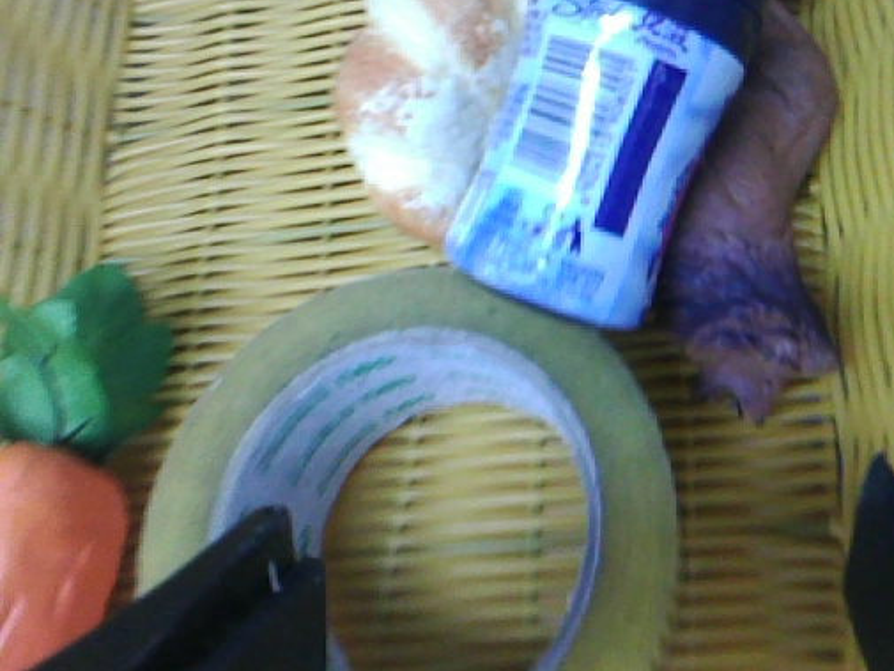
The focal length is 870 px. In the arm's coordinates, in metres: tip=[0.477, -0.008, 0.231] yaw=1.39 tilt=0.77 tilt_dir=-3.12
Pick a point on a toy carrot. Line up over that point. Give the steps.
Toy carrot: pixel (84, 362)
Where the gripper would land: (637, 599)
Offset right in the image ≈ -0.136 m
Offset up in the image ≈ 0.062 m
Image right, in the arm's axes = (cos(yaw), sin(yaw)) = (cos(1.39), sin(1.39)) = (0.180, 0.984)
Image up, in the arm's axes = (-sin(yaw), cos(yaw)) = (-0.984, 0.180)
Move = offset right · image right + offset up · image up = -0.136 · (0.180, 0.984) + 0.062 · (-0.984, 0.180) = (-0.085, -0.123) m
New position = tip + move = (0.477, -0.008) + (-0.085, -0.123) = (0.392, -0.131) m
Length of the move = √((-0.085)² + (-0.123)²) = 0.150 m
Already lined up (within 0.02 m)? 0.150 ≥ 0.02, so no
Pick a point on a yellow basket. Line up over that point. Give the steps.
Yellow basket: pixel (170, 142)
Where the gripper would land: (637, 599)
Offset right in the image ≈ -0.146 m
Offset up in the image ≈ 0.147 m
Image right, in the arm's axes = (cos(yaw), sin(yaw)) = (cos(1.39), sin(1.39)) = (0.180, 0.984)
Image up, in the arm's axes = (-sin(yaw), cos(yaw)) = (-0.984, 0.180)
Move = offset right · image right + offset up · image up = -0.146 · (0.180, 0.984) + 0.147 · (-0.984, 0.180) = (-0.171, -0.117) m
New position = tip + move = (0.477, -0.008) + (-0.171, -0.117) = (0.306, -0.125) m
Length of the move = √((-0.171)² + (-0.117)²) = 0.207 m
Already lined up (within 0.02 m)? 0.207 ≥ 0.02, so no
